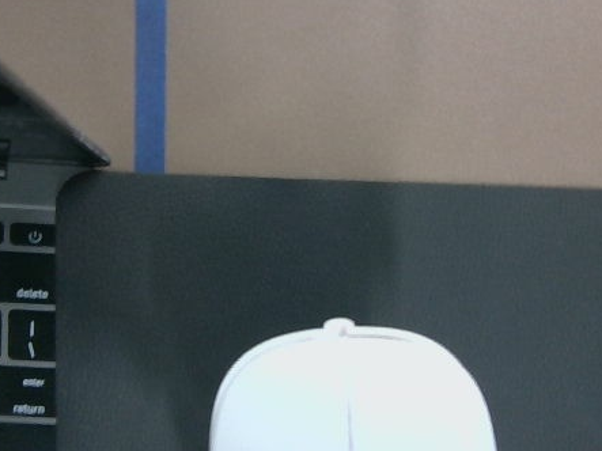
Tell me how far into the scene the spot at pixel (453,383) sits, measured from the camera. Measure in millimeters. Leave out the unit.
130
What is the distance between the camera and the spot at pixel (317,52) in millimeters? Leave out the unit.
203
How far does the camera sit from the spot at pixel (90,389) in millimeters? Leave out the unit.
212
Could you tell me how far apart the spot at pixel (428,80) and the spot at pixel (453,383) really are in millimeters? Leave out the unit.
109
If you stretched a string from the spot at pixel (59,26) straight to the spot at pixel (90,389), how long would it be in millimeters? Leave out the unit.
119
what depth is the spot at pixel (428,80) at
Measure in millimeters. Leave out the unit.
204
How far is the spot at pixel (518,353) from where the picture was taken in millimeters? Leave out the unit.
211
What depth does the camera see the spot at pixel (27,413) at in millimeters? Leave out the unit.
209
